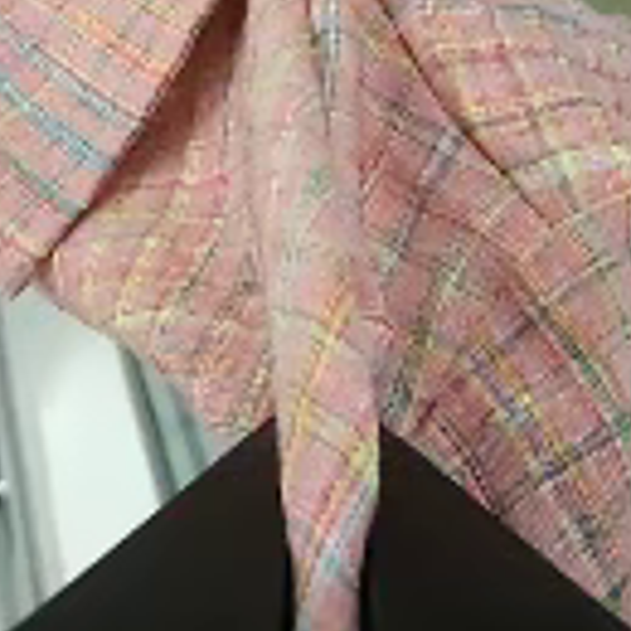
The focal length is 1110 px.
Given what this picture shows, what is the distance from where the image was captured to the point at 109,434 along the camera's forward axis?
2.076 ft

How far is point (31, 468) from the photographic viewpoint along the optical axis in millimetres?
654

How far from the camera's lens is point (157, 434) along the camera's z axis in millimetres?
609

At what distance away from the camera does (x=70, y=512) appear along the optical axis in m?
0.61

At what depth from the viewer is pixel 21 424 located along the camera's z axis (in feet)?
2.25

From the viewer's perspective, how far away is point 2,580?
0.61m

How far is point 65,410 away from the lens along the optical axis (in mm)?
668

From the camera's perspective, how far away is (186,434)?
0.60 metres

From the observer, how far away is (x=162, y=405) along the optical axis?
62.2 centimetres
